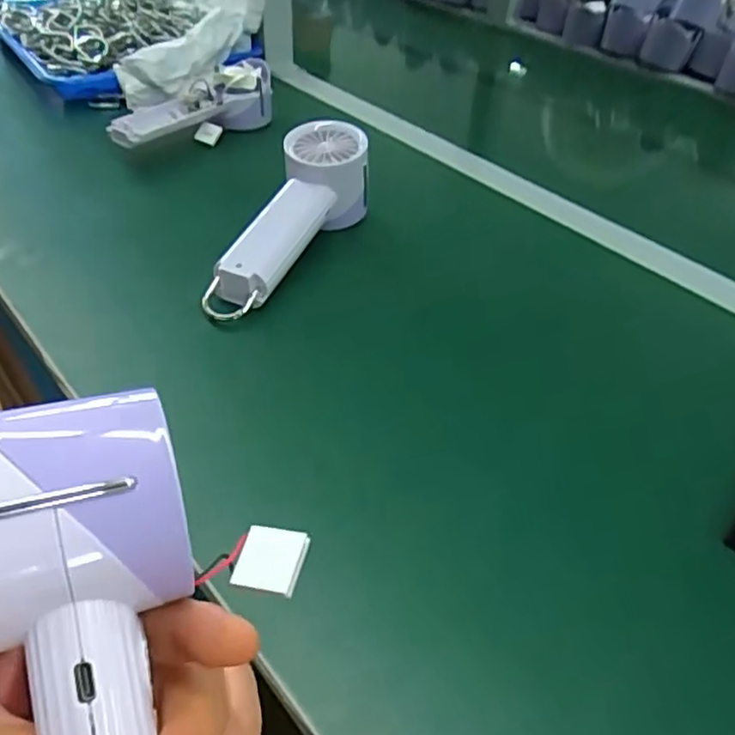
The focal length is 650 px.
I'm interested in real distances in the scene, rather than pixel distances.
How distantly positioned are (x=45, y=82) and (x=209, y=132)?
0.223 m

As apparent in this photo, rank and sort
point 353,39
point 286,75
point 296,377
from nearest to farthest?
1. point 296,377
2. point 286,75
3. point 353,39

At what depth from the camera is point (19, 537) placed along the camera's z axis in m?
0.157

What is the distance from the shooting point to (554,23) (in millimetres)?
992

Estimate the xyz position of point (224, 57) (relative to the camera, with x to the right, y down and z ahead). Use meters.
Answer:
(-0.156, -0.339, 0.712)

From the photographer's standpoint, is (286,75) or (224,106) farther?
(286,75)

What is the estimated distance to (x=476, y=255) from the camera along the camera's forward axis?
558 millimetres

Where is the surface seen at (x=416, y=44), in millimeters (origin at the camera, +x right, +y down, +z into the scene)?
(82, -548, 1104)

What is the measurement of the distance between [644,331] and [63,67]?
654 millimetres

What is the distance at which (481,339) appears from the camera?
0.537 meters

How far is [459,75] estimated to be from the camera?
3.688 ft

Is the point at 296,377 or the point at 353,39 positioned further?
the point at 353,39

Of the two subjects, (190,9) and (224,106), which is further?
(190,9)

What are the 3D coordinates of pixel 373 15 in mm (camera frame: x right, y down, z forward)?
(11, -622, 1150)

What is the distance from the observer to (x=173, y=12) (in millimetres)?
786

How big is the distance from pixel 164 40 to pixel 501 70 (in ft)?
1.942

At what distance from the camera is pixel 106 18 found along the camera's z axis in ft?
2.428

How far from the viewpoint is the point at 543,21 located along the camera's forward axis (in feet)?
3.274

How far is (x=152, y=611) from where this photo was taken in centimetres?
18.8

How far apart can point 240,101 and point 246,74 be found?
1.28 inches

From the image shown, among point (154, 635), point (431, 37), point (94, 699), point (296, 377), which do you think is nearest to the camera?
point (94, 699)

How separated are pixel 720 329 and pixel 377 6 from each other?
955 millimetres

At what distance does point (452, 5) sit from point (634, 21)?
1.023 ft
